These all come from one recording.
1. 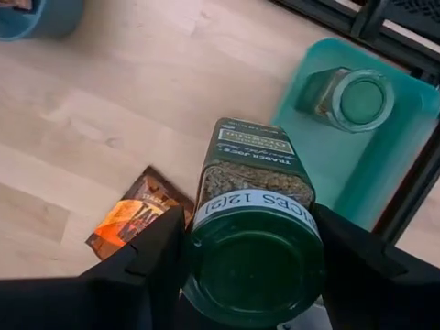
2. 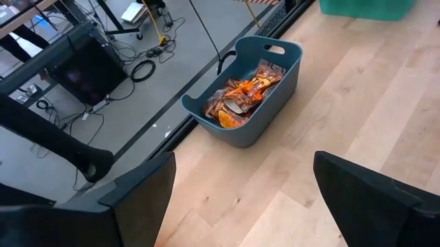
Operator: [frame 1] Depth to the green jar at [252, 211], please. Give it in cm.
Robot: 7.9
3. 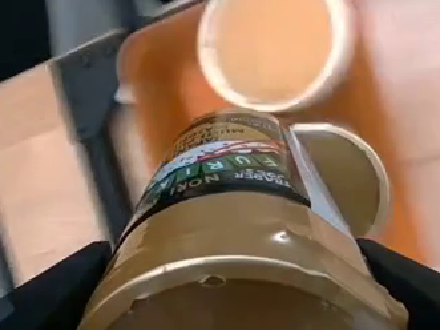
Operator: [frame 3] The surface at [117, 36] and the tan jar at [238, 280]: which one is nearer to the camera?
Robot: tan jar at [238, 280]
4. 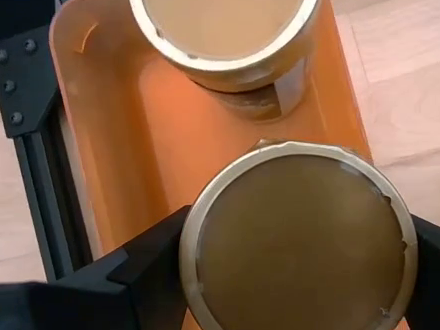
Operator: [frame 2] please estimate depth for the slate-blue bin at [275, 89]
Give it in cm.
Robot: 34.0
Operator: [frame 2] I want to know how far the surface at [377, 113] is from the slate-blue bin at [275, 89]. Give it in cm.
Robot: 16.6
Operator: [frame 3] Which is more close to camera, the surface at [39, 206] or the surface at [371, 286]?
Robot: surface at [371, 286]
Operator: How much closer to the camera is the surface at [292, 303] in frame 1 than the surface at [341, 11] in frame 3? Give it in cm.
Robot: 7.9
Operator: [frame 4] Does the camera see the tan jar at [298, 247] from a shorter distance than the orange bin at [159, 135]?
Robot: Yes
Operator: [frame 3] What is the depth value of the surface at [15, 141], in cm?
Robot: 34.9
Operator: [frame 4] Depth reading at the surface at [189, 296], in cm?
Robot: 8.2
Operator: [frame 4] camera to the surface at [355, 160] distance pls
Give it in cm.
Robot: 8.0
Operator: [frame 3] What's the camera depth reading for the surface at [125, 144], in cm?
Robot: 31.8
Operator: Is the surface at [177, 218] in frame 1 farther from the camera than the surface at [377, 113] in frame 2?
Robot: No
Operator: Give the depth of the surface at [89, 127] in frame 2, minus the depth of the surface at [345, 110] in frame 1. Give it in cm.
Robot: 185.9
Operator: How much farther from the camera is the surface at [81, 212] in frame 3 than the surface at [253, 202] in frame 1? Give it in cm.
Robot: 25.2
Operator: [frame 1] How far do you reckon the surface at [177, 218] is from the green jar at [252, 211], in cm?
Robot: 2.5
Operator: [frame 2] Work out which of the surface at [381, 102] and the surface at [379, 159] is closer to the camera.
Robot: surface at [379, 159]
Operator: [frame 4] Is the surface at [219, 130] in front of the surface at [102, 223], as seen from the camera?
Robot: No
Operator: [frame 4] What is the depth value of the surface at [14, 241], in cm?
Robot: 24.3
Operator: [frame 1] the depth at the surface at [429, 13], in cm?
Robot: 28.1
